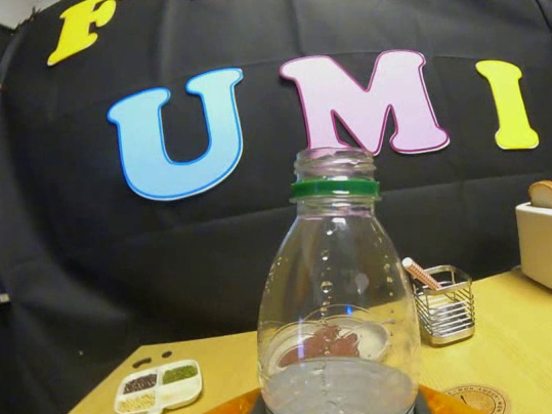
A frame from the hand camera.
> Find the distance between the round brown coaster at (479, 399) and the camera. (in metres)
Roughly 0.235 m from the viewpoint.
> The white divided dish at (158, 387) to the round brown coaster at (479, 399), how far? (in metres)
I get 0.444 m.
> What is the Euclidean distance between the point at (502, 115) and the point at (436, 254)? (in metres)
Best guess: 0.465 m.
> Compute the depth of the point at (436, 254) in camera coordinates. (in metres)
It's 0.667 m away.
